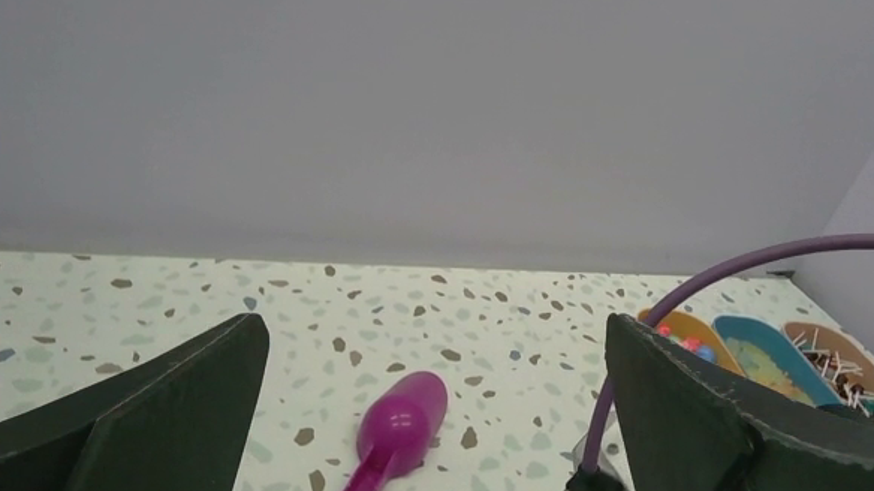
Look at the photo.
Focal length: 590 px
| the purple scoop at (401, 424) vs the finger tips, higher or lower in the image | lower |
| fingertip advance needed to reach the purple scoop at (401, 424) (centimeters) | 11 |
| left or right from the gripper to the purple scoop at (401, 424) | left |
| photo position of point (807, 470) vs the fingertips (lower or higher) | lower |
